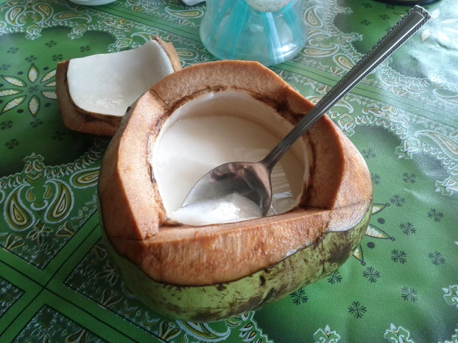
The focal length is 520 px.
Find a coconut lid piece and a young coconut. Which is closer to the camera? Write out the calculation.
Coconut lid piece: pixel (110, 84), depth: about 42.6 cm
Young coconut: pixel (232, 246), depth: about 25.8 cm
Compare the depths: 25.8 < 42.6
Closer: young coconut
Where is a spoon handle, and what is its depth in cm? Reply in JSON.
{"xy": [353, 78], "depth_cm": 30.1}
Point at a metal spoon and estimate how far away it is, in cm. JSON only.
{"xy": [262, 169], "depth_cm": 31.5}
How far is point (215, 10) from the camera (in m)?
0.472
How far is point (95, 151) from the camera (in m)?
0.391
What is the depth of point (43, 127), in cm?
40.8
